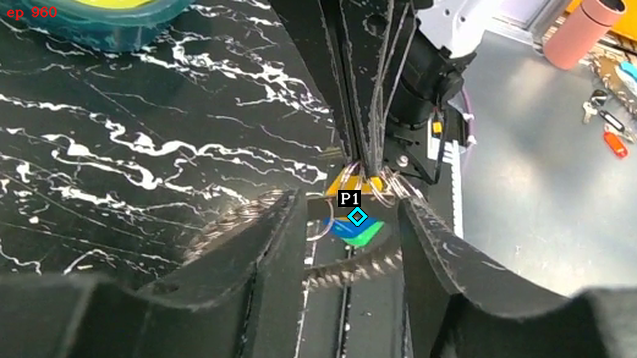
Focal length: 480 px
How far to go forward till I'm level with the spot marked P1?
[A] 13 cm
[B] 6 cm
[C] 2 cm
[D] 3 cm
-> D
